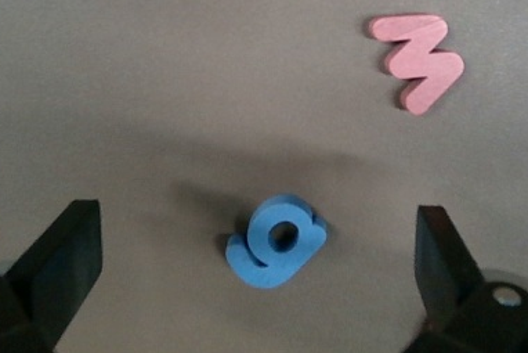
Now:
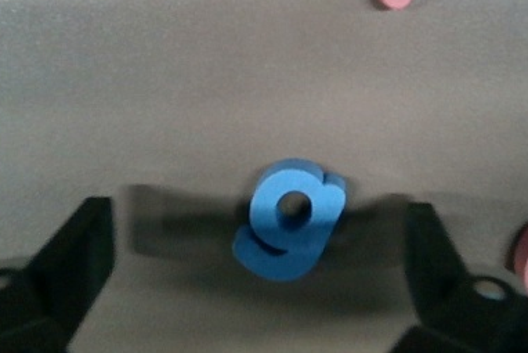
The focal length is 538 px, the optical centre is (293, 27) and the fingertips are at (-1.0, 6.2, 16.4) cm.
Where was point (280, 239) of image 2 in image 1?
[265, 254]
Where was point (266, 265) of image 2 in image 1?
[248, 271]
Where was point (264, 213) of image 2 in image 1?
[260, 231]
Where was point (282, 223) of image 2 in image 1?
[271, 243]
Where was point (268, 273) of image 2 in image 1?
[249, 278]
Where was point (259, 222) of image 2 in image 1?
[254, 236]
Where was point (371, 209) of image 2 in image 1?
[339, 253]
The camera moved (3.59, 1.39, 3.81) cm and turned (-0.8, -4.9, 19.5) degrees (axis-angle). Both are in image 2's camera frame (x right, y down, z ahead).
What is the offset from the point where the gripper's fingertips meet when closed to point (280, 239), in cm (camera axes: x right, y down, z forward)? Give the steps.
Match in image 1: (265, 254)
Lens distortion: small
With the camera's turn undone = (265, 254) rotated by (0.8, 4.9, -19.5) degrees = (386, 235)
Shift in x = 386 - 280 = 106 px
Pixels from centre = 386 - 293 = 93 px
Depth = (focal length * move right - pixels from centre * move ahead) / shift = (538 * 3.59 - 93 * 3.81) / 106 = (1931.42 - 354.33) / 106 = 1577.09 / 106 = 14.9 cm
Right of the camera = (x - centre x) * depth / focal length = (280 - 293) * 14.9 / 538 = -0.4 cm
Down from the camera = (y - centre y) * depth / focal length = (239 - 27) * 14.9 / 538 = 5.9 cm
Offset = (right, down, depth) - fingertips = (-0.4, 5.9, 14.9) - (-1.0, 6.2, 16.4) = (0.6, -0.3, -1.5) cm
Between the fingers? yes
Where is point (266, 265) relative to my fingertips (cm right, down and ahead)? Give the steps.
Match in image 1: (248, 271)
Lens distortion: small
With the camera's turn undone = (248, 271) rotated by (0.8, 4.9, -19.5) degrees = (376, 256)
Shift in x = 376 - 266 = 110 px
Pixels from centre = 376 - 293 = 83 px
Depth = (focal length * move right - pixels from centre * move ahead) / shift = (538 * 3.59 - 83 * 3.81) / 110 = (1931.42 - 316.23) / 110 = 1615.19 / 110 = 14.7 cm
Right of the camera = (x - centre x) * depth / focal length = (266 - 293) * 14.7 / 538 = -0.7 cm
Down from the camera = (y - centre y) * depth / focal length = (265 - 27) * 14.7 / 538 = 6.5 cm
Offset = (right, down, depth) - fingertips = (-0.7, 6.5, 14.7) - (-1.0, 6.2, 16.4) = (0.3, 0.3, -1.7) cm
Between the fingers? yes
